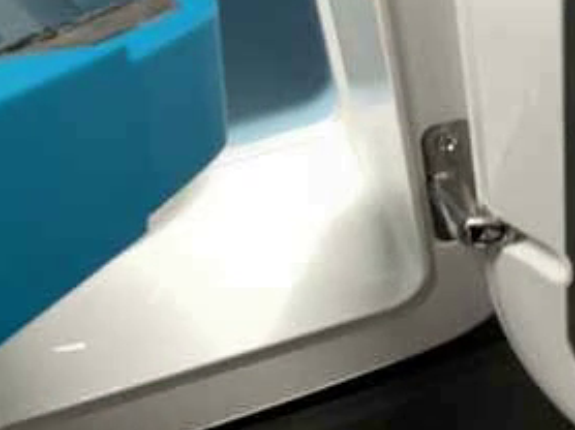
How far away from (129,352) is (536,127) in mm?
127

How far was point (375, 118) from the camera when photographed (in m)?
0.227

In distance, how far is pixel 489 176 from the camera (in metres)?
0.191

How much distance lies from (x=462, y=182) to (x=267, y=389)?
80 mm

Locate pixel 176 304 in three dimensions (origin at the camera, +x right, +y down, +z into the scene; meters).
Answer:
(-0.030, 0.025, 0.250)

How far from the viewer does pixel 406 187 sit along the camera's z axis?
0.690 feet

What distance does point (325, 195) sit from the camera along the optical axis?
0.267 meters

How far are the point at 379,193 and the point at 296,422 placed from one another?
0.219 ft

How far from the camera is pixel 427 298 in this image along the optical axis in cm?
23.3

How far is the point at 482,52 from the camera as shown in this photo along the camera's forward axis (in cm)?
17.0

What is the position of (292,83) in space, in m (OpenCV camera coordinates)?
(0.002, -0.046, 0.311)

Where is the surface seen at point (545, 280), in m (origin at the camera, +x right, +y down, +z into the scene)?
(0.056, 0.014, 0.192)

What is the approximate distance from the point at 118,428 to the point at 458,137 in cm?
11.7

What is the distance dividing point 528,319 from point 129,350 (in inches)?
4.09

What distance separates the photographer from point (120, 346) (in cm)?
24.3

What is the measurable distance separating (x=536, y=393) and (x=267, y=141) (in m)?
0.116

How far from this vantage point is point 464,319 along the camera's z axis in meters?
0.241

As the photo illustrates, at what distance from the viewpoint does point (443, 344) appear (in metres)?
0.248
